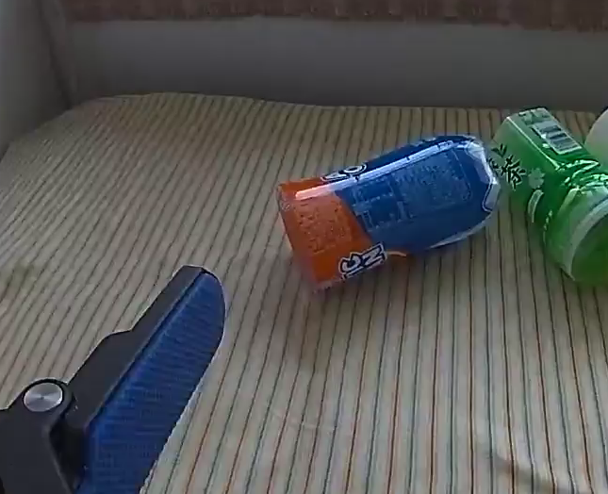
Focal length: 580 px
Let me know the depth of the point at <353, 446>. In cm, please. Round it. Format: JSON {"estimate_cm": 27}
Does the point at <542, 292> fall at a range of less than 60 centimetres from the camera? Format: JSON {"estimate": true}
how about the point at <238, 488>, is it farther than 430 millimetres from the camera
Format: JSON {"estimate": false}
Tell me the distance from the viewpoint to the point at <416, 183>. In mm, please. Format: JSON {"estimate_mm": 320}
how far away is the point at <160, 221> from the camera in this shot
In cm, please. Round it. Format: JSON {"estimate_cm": 41}
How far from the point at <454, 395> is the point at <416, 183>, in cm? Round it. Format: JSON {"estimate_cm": 12}
